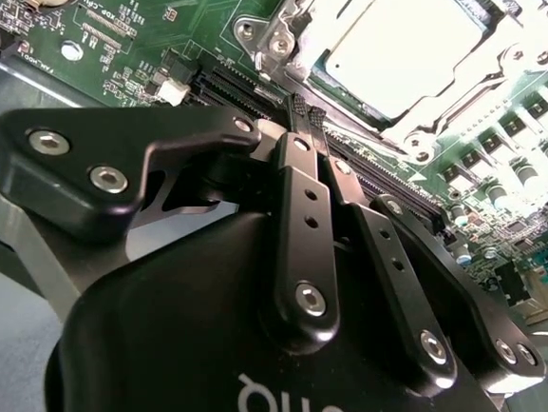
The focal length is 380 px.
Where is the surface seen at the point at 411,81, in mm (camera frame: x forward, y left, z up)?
(140, -51, 46)

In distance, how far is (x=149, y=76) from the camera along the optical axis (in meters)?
0.151

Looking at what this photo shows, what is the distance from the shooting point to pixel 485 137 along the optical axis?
0.163m

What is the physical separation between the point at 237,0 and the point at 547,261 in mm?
209

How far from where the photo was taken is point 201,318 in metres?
0.066

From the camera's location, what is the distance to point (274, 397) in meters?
0.061

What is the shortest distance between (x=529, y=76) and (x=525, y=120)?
19 mm

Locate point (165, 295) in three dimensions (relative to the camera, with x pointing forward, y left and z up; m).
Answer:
(0.066, 0.019, -0.016)

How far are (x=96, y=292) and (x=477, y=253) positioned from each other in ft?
0.697

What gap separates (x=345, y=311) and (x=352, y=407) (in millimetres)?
22

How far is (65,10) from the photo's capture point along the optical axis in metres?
0.135

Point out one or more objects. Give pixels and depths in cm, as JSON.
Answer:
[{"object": "green circuit board", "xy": [145, 16], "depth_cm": 13.5}, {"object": "cover", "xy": [402, 49], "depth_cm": 13.1}]

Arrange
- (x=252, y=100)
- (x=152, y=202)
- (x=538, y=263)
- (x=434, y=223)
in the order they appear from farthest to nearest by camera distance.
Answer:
(x=538, y=263), (x=434, y=223), (x=252, y=100), (x=152, y=202)

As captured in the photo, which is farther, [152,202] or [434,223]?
[434,223]

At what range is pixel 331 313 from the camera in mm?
72

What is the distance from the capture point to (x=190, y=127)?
0.103 metres

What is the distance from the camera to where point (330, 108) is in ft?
0.510

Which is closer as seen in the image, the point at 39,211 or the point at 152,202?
the point at 39,211
